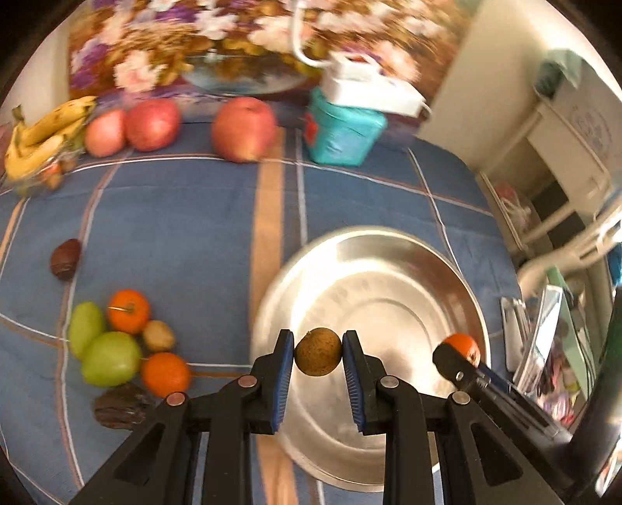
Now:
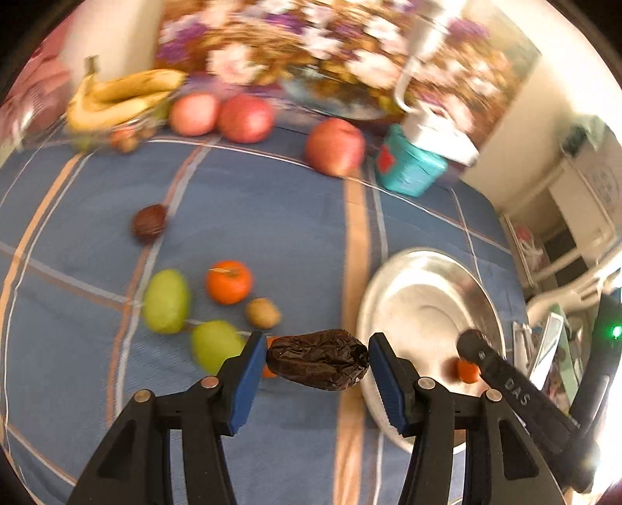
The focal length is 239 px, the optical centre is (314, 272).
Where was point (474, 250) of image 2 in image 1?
[441, 218]
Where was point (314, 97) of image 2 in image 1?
[222, 81]
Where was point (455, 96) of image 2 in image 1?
[389, 42]
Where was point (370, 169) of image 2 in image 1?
[298, 144]
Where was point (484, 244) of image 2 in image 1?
[457, 209]
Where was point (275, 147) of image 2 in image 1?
[185, 146]
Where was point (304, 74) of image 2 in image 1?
[205, 60]
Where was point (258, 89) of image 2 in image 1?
[164, 90]
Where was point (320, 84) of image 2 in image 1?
[225, 66]
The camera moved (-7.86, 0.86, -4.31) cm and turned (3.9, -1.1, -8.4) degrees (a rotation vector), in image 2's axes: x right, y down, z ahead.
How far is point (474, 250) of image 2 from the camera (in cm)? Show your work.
In image 1: (441, 218)
Lens distortion: too large to triangulate
Estimated depth ≈ 33.8 cm
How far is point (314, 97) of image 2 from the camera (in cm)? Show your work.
In image 1: (222, 81)
Lens distortion: too large to triangulate
Estimated depth ≈ 27.6 cm
